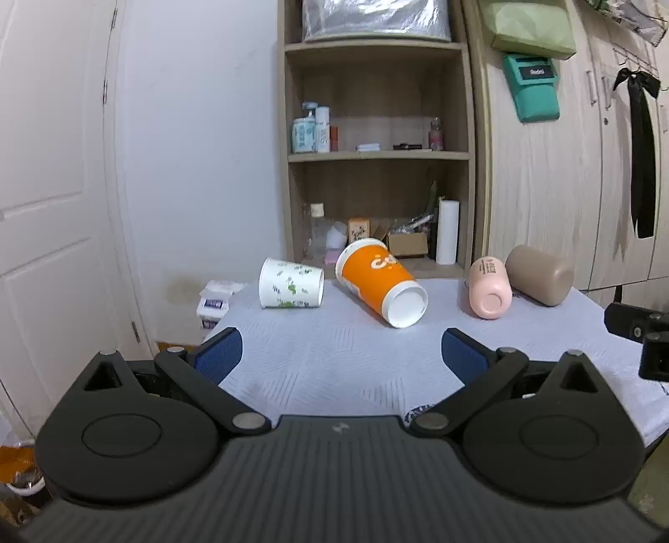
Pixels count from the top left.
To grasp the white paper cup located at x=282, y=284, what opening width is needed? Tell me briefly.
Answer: Somewhere near 89 millimeters.
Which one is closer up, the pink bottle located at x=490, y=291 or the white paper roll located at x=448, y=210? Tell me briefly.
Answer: The nearer one is the pink bottle.
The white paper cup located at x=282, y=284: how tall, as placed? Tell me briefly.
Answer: Its top is 63 millimeters up.
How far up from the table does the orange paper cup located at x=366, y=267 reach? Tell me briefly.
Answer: I'd say 80 millimeters.
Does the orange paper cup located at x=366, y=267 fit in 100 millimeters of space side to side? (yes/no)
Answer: yes
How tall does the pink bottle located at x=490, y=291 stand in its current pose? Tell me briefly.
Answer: I'd say 61 millimeters.
